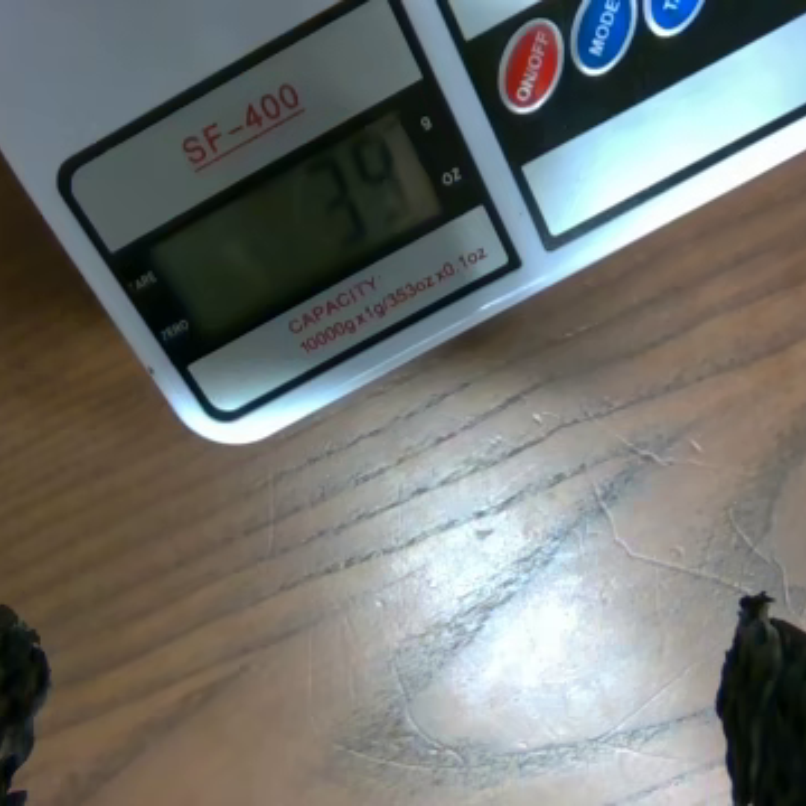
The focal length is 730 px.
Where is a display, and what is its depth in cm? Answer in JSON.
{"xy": [251, 258], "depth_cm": 13.6}
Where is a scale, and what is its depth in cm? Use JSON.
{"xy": [321, 171], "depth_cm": 13.2}
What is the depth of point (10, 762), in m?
0.09
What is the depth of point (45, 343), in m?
0.16
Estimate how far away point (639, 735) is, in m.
0.18
